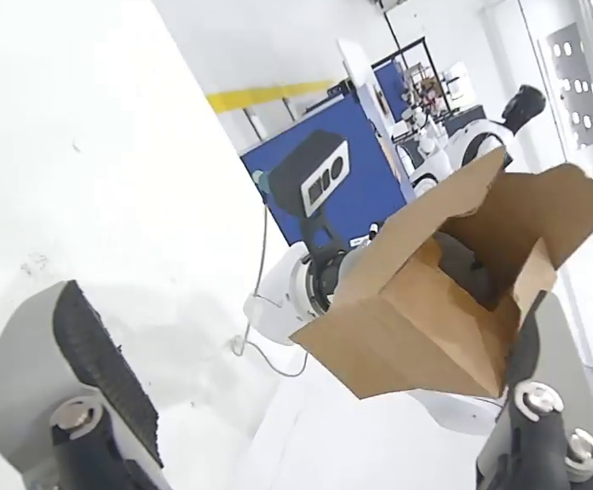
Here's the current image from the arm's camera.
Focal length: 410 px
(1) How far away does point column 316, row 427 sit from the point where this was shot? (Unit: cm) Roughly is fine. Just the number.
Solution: 185
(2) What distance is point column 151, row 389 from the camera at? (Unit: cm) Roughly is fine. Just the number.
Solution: 38
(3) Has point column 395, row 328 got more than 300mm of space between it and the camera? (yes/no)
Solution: no
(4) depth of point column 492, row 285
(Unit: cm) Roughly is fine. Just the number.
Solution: 21
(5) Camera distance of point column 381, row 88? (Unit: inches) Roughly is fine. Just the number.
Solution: 112
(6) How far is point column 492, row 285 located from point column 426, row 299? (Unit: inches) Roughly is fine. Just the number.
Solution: 2
